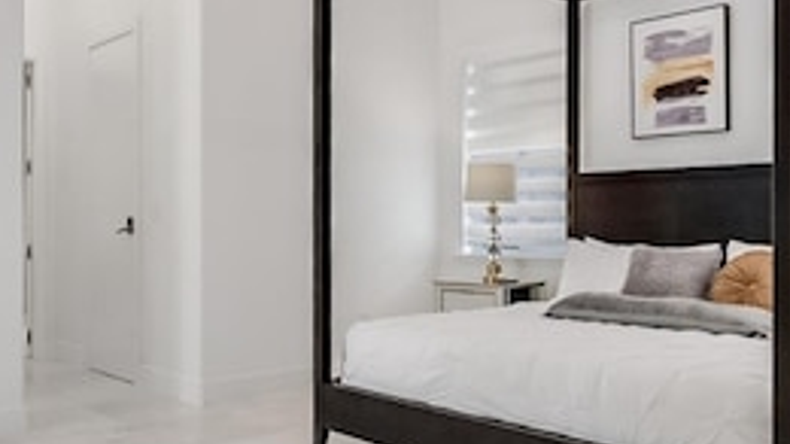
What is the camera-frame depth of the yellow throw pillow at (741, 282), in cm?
372.9
